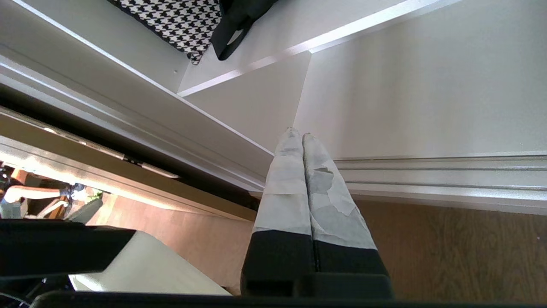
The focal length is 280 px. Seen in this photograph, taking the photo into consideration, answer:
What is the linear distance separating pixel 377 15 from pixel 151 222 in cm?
166.2

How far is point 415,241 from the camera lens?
0.681 m

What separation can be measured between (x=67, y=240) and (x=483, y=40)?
2.971 feet

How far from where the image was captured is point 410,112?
29.31 inches

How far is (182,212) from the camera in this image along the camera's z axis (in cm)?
145.0

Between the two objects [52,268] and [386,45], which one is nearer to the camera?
[52,268]

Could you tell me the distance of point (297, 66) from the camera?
104.8 cm

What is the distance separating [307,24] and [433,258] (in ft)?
1.931

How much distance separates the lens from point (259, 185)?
3.213 feet

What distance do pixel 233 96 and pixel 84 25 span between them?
0.399 m

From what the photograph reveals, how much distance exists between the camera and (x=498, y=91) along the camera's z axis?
619mm

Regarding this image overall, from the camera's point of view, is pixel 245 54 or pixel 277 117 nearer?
pixel 245 54

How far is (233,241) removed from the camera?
1.120m

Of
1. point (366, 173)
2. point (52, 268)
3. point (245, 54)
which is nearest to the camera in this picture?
point (52, 268)

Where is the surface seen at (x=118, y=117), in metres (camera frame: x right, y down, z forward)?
(-0.390, -0.096, 0.687)

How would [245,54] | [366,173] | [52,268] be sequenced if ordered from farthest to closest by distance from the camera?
[366,173] > [245,54] > [52,268]

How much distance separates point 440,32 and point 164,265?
0.890 metres

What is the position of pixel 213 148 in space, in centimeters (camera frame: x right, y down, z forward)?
(-18.1, -2.1, 82.5)

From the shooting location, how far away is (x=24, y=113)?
27.91 inches

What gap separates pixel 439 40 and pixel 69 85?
3.063 ft

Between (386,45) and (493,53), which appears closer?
(493,53)

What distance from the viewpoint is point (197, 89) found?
0.672m

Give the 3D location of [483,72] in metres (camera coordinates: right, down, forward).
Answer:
(0.504, -0.198, 0.653)
